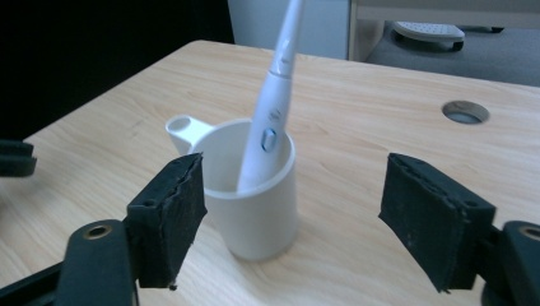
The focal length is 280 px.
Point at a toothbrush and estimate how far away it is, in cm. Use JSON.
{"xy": [266, 137], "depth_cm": 18.1}
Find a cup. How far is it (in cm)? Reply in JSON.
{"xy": [254, 213], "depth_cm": 18.2}
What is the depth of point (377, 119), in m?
0.35
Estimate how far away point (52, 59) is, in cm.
94.2
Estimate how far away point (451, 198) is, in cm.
6.8
